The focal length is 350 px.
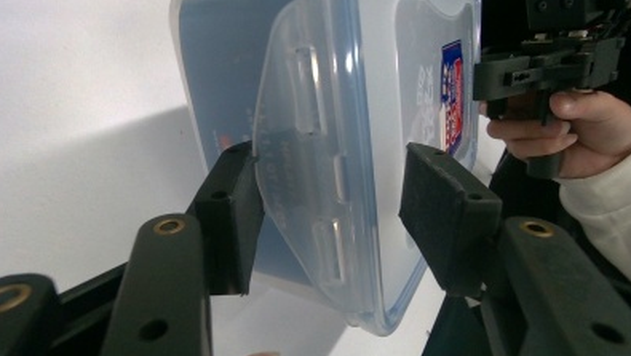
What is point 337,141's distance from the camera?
0.094 metres

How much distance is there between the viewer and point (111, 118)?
5.38 inches

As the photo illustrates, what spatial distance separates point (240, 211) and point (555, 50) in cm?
25.7

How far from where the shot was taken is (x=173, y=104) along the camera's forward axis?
0.527 feet

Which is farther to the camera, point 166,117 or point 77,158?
point 166,117

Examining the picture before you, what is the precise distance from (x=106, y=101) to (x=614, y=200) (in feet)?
1.225

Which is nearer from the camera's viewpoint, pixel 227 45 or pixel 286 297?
pixel 227 45

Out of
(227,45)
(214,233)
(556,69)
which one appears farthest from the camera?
(556,69)

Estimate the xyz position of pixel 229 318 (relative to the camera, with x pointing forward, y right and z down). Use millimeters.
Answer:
(136, -34, 56)

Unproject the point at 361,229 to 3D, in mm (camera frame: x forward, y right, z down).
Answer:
(99, 13, 15)

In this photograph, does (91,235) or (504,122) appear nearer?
(91,235)

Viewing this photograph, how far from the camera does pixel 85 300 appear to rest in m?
0.063

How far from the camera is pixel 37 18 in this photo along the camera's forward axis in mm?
133

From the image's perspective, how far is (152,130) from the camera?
0.147m

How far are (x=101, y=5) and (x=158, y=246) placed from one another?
0.146 metres

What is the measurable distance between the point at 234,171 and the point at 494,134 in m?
0.262

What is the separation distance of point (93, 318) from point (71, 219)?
66 millimetres

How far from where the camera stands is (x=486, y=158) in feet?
1.510

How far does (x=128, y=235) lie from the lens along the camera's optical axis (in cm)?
12.3

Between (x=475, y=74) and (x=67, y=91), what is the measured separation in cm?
21.8

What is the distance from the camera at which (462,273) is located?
0.270 ft

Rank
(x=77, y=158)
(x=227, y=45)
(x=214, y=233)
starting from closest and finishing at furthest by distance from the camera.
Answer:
(x=214, y=233), (x=227, y=45), (x=77, y=158)

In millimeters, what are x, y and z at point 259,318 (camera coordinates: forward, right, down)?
(145, -24, 59)
